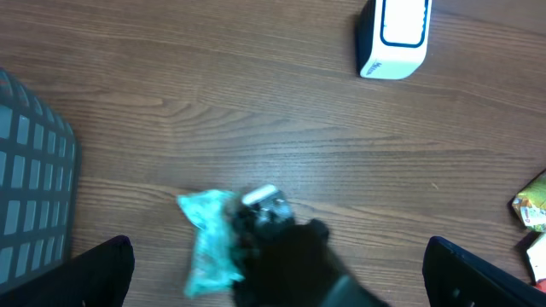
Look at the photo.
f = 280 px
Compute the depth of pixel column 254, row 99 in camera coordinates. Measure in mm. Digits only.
422
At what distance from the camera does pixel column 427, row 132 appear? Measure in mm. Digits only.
463
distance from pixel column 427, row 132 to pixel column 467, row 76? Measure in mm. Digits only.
144
